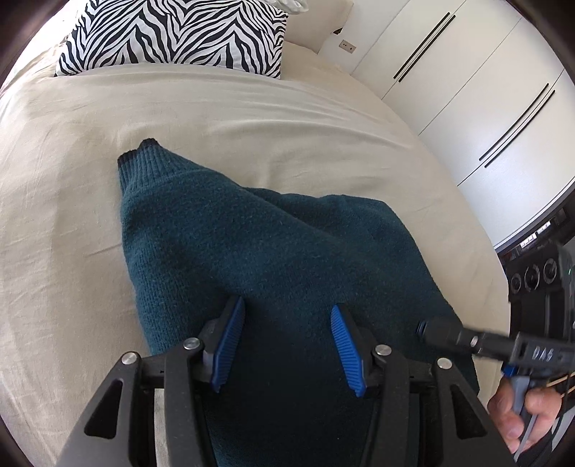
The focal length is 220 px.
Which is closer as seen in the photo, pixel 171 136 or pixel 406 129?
pixel 171 136

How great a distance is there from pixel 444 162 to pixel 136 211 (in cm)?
179.2

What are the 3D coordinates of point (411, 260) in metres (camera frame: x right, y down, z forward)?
(0.122, 0.013, 0.195)

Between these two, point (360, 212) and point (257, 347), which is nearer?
point (257, 347)

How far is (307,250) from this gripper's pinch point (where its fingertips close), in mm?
35

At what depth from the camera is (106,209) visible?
119mm

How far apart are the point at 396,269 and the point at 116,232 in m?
0.223

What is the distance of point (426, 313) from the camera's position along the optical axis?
164 millimetres

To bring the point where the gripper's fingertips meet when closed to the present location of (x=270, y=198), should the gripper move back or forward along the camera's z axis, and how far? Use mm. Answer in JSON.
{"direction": "forward", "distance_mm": 38}

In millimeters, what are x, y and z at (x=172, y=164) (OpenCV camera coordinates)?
(-79, -57, 128)

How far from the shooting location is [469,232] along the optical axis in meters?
0.465

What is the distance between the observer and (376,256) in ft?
0.585

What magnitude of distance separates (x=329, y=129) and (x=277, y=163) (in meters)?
0.165

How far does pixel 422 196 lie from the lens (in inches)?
14.79

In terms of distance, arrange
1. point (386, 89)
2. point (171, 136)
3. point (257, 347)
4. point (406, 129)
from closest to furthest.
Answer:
point (257, 347)
point (171, 136)
point (406, 129)
point (386, 89)

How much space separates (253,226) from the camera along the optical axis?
0.424 ft

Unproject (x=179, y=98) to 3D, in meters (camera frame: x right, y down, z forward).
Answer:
(-0.145, -0.198, 0.219)

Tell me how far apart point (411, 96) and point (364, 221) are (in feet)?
5.985

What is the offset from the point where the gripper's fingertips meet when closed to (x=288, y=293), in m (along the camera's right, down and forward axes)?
(0.001, -0.010, -0.011)

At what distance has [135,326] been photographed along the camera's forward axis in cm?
9.9

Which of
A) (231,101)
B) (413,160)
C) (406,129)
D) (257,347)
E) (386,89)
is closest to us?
(257,347)

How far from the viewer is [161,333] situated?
88 millimetres

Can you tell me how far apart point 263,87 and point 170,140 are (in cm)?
25.9

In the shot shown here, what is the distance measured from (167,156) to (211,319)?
115mm

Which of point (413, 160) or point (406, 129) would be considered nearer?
point (413, 160)

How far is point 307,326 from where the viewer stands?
114 mm

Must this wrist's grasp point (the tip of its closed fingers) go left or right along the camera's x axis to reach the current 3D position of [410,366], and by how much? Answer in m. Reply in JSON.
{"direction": "right", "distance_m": 0.047}
